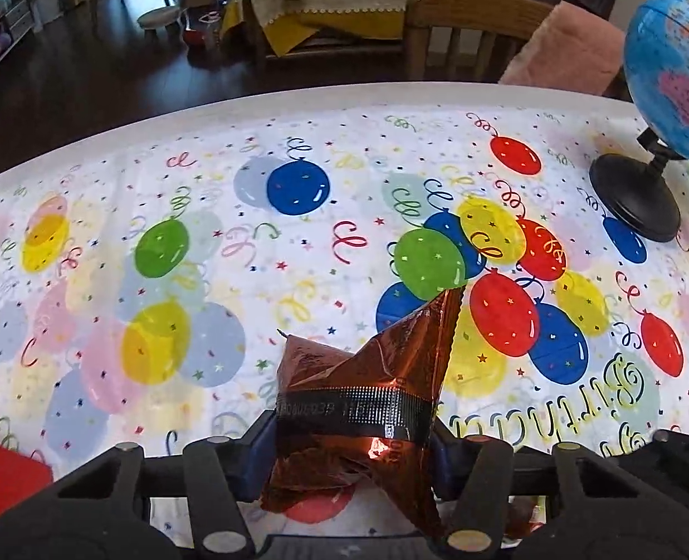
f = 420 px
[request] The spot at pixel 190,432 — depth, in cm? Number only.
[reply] 17.9
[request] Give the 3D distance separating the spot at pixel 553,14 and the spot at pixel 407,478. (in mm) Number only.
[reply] 724
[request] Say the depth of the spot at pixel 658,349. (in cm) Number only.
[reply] 21.1
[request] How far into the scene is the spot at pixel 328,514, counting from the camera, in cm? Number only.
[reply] 16.2
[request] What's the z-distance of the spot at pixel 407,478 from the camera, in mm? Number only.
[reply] 114
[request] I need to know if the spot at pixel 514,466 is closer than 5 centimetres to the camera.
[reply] no
